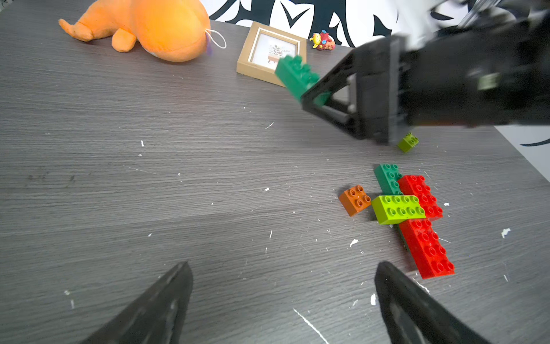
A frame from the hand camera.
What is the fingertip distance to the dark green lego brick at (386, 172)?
28.9 centimetres
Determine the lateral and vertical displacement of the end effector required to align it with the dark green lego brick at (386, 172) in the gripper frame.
right 17.8 centimetres; down 6.7 centimetres
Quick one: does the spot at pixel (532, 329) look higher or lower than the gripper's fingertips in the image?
lower
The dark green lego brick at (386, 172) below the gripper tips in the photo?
no
